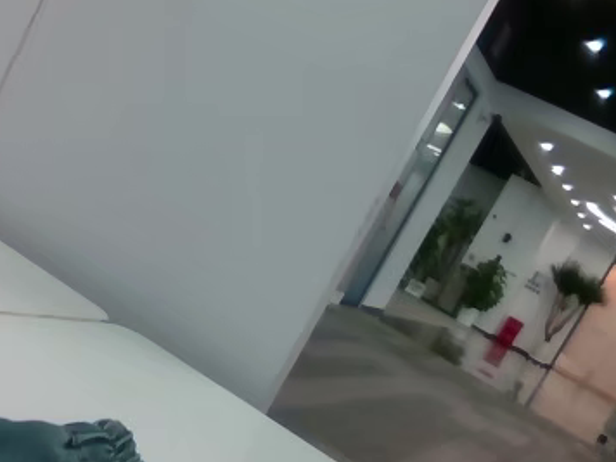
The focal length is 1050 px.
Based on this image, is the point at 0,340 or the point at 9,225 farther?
the point at 9,225

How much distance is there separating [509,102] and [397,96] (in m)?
4.856

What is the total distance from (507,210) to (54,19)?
4772 millimetres

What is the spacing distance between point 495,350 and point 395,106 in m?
4.783

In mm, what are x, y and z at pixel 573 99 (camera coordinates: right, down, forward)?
(1347, -668, 5628)

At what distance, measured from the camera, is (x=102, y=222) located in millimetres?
995

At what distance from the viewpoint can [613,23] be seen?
17.712ft

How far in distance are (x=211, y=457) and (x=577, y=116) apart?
5185 millimetres

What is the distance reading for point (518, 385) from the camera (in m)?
5.549

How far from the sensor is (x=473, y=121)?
18.666 feet

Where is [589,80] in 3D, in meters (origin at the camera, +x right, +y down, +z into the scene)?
(1.418, -0.761, 5.615)

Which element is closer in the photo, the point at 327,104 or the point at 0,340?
the point at 0,340

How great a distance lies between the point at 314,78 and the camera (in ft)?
3.158

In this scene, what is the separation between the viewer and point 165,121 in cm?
99.2

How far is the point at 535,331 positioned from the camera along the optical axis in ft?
18.210

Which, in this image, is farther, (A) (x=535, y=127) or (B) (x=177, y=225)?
(A) (x=535, y=127)

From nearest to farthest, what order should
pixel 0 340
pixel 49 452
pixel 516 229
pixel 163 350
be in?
pixel 49 452 → pixel 0 340 → pixel 163 350 → pixel 516 229

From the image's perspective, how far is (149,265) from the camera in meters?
0.979

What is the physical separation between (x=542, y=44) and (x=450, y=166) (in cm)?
76.7

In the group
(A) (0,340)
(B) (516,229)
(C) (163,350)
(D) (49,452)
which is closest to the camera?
(D) (49,452)

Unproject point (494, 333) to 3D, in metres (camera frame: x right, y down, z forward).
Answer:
(0.962, 0.535, 5.597)

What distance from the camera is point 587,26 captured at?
18.312 ft

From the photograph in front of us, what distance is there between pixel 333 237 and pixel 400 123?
0.116 metres
